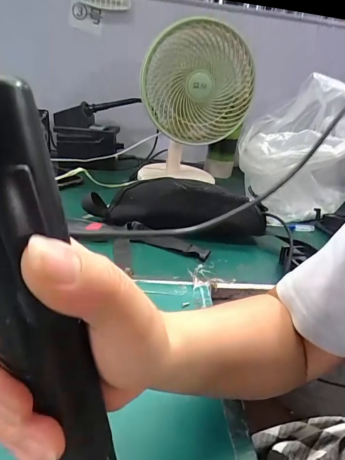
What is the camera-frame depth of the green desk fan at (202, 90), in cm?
71.8
